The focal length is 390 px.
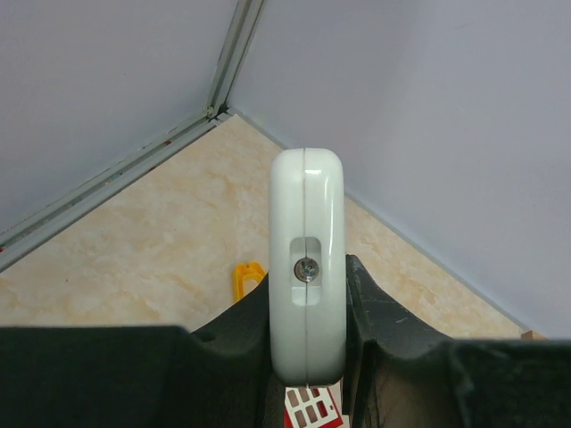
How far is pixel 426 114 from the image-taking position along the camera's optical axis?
58.3cm

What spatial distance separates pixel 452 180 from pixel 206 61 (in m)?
0.448

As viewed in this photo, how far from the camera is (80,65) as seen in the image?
16.18 inches

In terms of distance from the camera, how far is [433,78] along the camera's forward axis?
55.0 centimetres

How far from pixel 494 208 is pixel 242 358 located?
2.155ft

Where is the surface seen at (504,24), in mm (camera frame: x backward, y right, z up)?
(-472, 284, 246)

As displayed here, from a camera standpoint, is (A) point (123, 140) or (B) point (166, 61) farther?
(A) point (123, 140)

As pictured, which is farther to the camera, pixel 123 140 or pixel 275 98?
pixel 275 98

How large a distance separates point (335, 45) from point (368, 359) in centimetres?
60.0

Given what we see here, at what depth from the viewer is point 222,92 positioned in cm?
71.8

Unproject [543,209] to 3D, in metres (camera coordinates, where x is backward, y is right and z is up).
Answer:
(-0.576, 0.411, 0.008)

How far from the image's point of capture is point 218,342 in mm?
78

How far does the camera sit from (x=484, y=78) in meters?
0.517

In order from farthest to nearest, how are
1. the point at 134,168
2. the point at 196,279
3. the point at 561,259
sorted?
the point at 561,259 → the point at 134,168 → the point at 196,279

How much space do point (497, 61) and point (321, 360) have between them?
55.4 cm

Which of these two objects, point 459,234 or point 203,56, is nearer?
point 203,56

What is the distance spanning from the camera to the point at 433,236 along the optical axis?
70.0cm

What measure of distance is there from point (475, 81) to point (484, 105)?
0.038m

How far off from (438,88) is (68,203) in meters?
0.526

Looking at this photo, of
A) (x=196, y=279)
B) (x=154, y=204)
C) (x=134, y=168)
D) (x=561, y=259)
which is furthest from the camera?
(x=561, y=259)

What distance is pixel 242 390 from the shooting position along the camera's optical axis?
0.063 metres

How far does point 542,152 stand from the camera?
1.743 ft

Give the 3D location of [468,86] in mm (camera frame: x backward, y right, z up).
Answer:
(-532, 264, 185)
